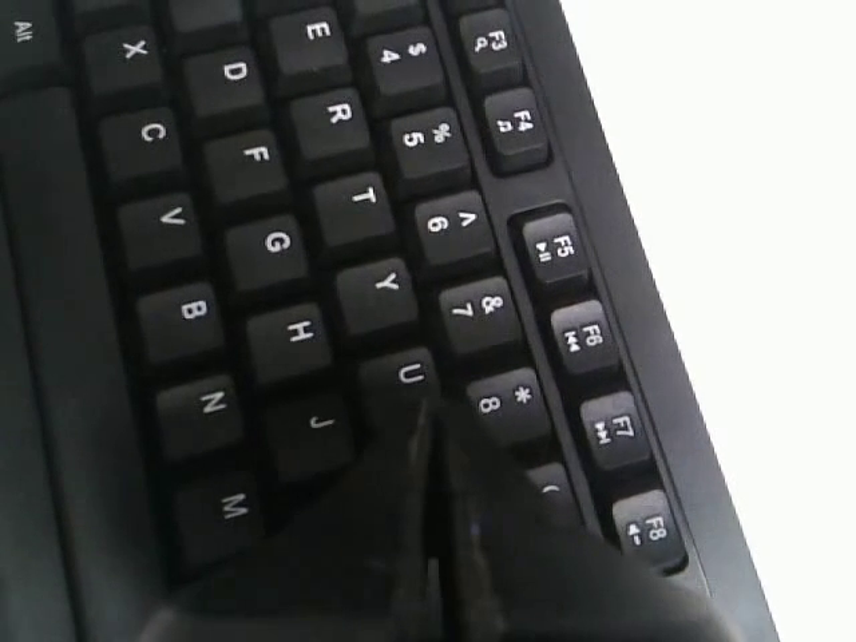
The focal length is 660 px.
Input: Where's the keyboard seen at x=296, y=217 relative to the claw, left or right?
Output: The answer is left.
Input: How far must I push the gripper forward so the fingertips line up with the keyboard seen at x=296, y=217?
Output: 1.4 inches forward.
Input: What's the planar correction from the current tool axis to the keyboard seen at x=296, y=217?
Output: It's 1.1 inches left and 1.6 inches up.
